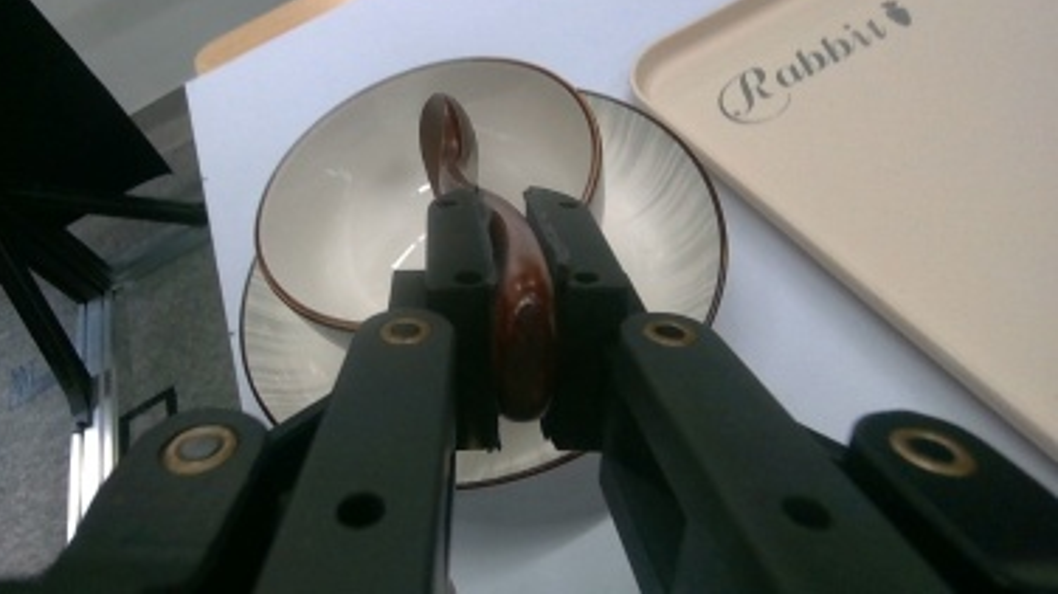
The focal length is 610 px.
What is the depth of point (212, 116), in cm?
40.0
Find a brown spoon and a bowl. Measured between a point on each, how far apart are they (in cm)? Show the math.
Brown spoon: at (524, 327), depth ≈ 8.6 cm
Bowl: at (339, 226), depth ≈ 23.2 cm
Gap across the image ≈ 5.9 cm
Depth gap = 23.2 - 8.6 = 14.6 cm
Straight-line distance = √(gap across the image² + depth gap²) = √(5.9² + 14.6²) = 15.7 cm
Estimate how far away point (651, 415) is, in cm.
6.8
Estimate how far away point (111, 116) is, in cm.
122.8
